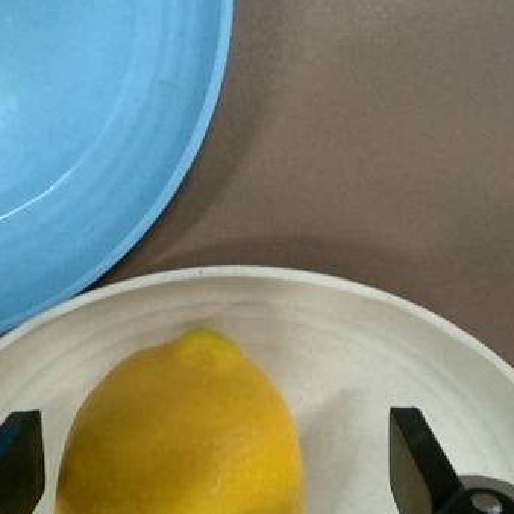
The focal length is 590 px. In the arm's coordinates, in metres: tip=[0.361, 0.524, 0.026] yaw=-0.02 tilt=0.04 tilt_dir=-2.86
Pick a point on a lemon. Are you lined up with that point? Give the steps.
Lemon: pixel (184, 461)
Where the gripper would land: (216, 419)
Offset right in the image ≈ -0.005 m
Offset up in the image ≈ 0.005 m (measured in the arm's xy plane; from this camera angle, the point appears below the landing spot)
Image right, in the arm's axes = (cos(yaw), sin(yaw)) = (cos(-0.02), sin(-0.02)) = (1.000, -0.020)
Image up, in the arm's axes = (-sin(yaw), cos(yaw)) = (0.020, 1.000)
Move = offset right * image right + offset up * image up = -0.005 * (1.000, -0.020) + 0.005 * (0.020, 1.000) = (-0.005, 0.005) m
New position = tip + move = (0.361, 0.524) + (-0.005, 0.005) = (0.356, 0.529) m
Distance to move = sqrt((-0.005)^2 + 0.005^2) = 0.007 m
Lined up (within 0.02 m)? 0.007 < 0.02, so yes
